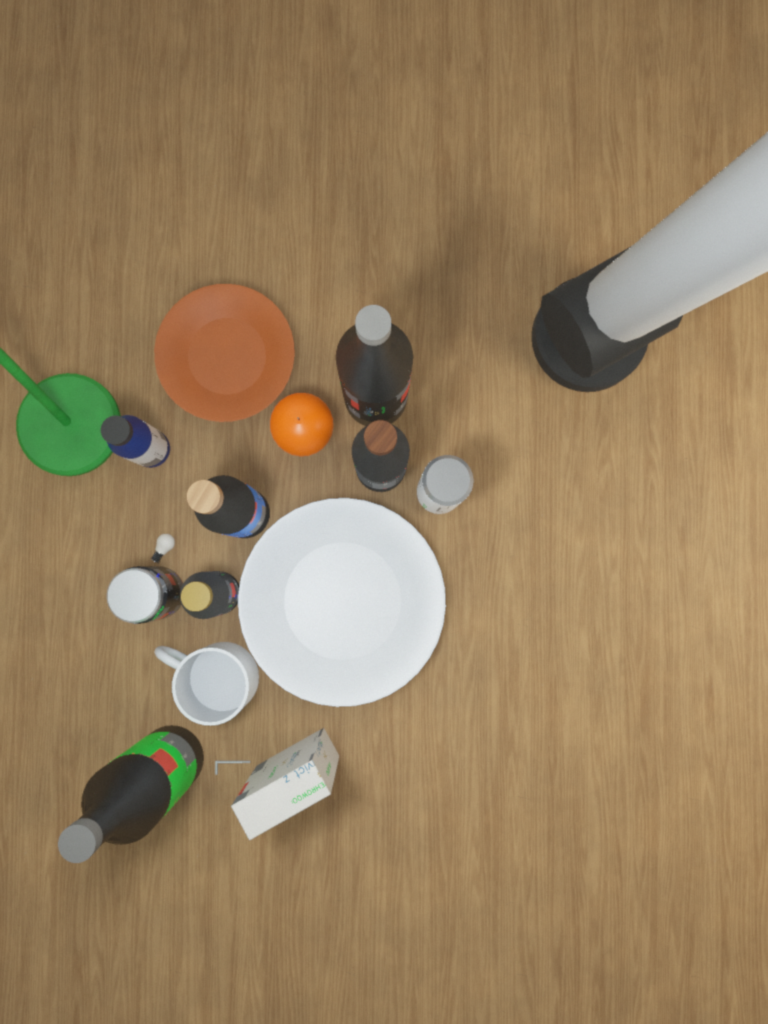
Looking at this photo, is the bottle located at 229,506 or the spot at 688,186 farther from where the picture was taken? The spot at 688,186
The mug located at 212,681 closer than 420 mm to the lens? No
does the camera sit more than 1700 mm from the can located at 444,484 No
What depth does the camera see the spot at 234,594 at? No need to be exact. 937 mm
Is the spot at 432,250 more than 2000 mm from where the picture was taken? No
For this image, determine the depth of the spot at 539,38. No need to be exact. 1028 mm
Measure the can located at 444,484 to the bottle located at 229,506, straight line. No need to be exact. 219 mm
